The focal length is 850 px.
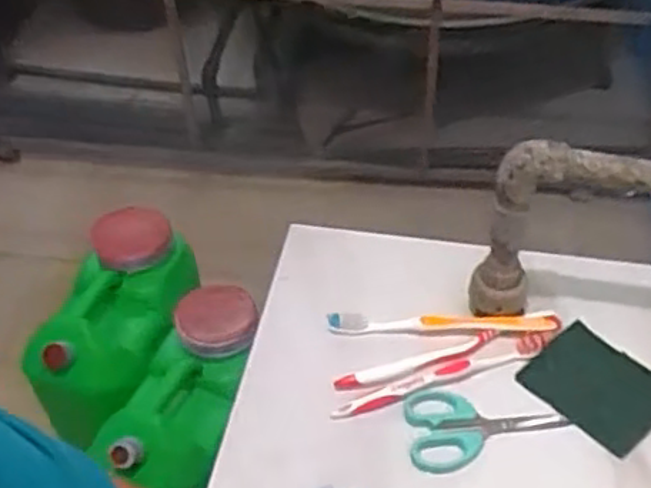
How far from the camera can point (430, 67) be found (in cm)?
192.8

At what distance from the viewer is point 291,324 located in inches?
26.03

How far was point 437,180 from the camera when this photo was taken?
6.660ft

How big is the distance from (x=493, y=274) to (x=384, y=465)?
0.561 feet

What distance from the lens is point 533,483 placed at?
0.56 meters

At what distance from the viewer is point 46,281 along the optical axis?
1993 millimetres

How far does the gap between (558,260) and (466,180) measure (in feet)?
4.30

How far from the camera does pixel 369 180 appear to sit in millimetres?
1994

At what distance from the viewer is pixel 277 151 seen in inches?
84.32

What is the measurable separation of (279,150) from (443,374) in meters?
1.56

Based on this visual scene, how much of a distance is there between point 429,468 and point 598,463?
4.81 inches

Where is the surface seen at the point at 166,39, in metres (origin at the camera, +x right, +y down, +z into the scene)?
(-0.363, -0.483, 2.163)

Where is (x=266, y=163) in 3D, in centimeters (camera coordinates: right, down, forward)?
(-12.0, -17.7, 198.1)

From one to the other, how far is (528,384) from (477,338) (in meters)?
0.05

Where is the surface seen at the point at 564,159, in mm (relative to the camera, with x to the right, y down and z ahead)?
(159, -55, 547)

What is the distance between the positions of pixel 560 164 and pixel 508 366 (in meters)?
0.17

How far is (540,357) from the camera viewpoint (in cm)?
63.1

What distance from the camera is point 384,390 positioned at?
61.6 cm
